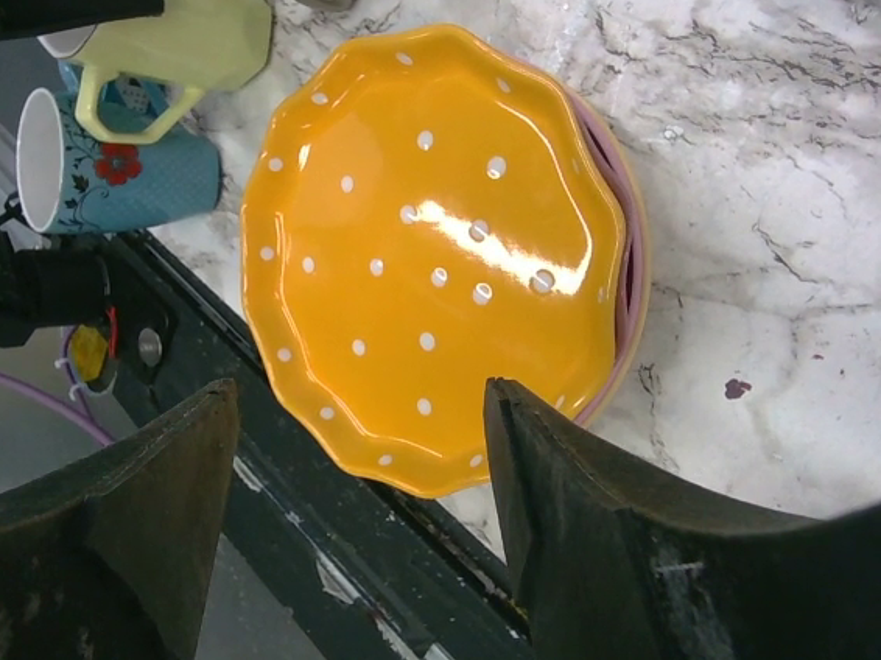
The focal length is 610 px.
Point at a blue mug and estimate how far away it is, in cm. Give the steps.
Location: (83, 184)
Endpoints: (18, 159), (220, 169)
Size in pixels = √((220 - 18)² + (169 - 159)²) = 202 px
Actual size ≈ 11.9 cm
Depth = focal length × actual size / size in pixels = 610 × 11.9 / 202 = 35.9 cm
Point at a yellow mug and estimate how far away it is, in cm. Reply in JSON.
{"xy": [204, 44], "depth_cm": 32.7}
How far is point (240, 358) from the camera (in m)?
0.42
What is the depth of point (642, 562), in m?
0.06
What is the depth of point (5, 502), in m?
0.08
